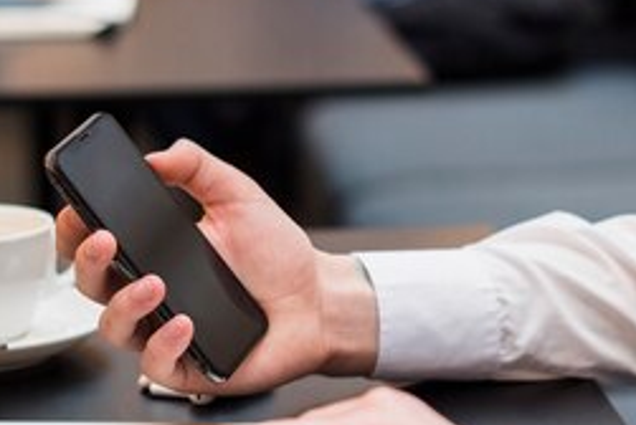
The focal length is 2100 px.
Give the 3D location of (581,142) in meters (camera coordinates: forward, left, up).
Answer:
(3.33, -0.42, 0.11)

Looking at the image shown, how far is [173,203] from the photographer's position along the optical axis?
1297 mm

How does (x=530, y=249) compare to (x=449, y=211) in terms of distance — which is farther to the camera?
(x=449, y=211)

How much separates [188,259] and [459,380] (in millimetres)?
197

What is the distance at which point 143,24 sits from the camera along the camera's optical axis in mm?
2835

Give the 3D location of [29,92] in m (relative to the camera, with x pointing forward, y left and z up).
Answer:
(2.41, 0.33, 0.14)

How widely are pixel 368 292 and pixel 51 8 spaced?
1572 mm

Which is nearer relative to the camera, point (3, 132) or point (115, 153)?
point (115, 153)

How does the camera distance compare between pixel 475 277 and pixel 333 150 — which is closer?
pixel 475 277

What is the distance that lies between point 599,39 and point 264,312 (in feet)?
8.93

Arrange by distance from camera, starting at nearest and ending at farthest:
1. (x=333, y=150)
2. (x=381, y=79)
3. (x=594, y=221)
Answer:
(x=594, y=221)
(x=381, y=79)
(x=333, y=150)

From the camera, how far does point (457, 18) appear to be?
3717 mm

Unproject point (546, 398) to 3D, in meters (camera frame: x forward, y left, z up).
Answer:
(1.32, -0.14, -0.12)

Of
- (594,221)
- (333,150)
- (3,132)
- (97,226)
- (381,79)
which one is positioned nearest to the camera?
(97,226)

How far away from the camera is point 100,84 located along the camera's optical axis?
7.95ft

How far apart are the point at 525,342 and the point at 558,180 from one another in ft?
5.89

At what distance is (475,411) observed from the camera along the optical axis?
1.29 meters

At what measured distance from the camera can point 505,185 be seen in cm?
309

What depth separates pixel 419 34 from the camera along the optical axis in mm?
3719

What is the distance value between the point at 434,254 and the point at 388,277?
6 cm

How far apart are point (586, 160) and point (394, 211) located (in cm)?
39

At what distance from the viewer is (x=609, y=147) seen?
3286 millimetres

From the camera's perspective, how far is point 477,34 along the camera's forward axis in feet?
12.1
